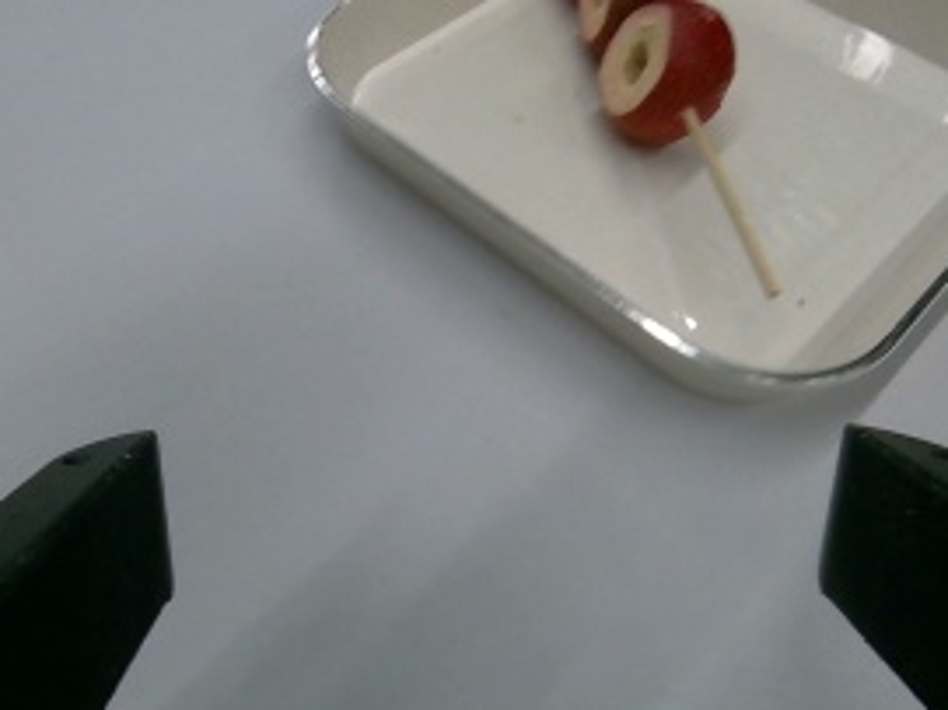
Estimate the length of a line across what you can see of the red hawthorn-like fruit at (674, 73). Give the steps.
Real span ≈ 3.0 cm
Endpoints: (599, 73), (732, 73)
Apparent span = 732 - 599 = 133 px
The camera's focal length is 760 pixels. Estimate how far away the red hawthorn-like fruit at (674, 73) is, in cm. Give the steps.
Distance = focal length × real span / apparent span = 760 × 3.0 / 133 = 17.1 cm
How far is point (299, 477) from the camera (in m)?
0.147
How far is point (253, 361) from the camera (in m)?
0.160
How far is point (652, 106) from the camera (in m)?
0.174
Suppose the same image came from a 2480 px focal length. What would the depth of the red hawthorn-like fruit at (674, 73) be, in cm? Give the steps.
Distance = focal length × real span / apparent span = 2480 × 3.0 / 133 = 55.9 cm
